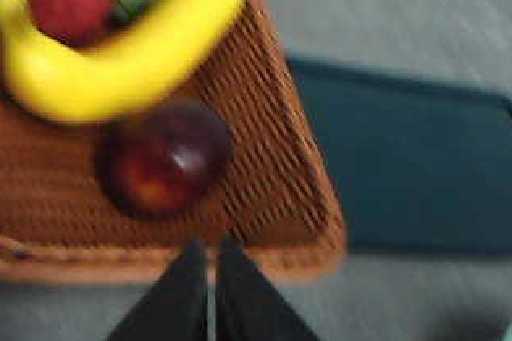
**Question:** Which is longer when measured in real life, the wicker basket seen at x=18, y=212 or the plum?
**Answer:** The wicker basket

**Question:** In the image, to move the yellow banana to the plum, is the direction down or up?
**Answer:** Down

**Question:** Answer up or down. In the frame, which way is the plum from the wicker basket seen at x=18, y=212?
**Answer:** Up

**Question:** Measured against the plum, does the yellow banana sit left or right in the frame?
**Answer:** Left

**Question:** Which way, left or right, should the plum be dragged across the image to reach the wicker basket seen at x=18, y=212?
**Answer:** Left

